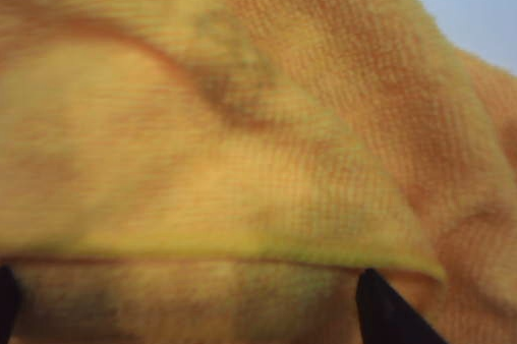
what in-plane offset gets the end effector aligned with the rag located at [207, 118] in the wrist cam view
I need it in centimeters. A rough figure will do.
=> right: 0, up: 2
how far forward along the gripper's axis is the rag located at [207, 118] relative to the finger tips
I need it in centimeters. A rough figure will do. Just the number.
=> 3
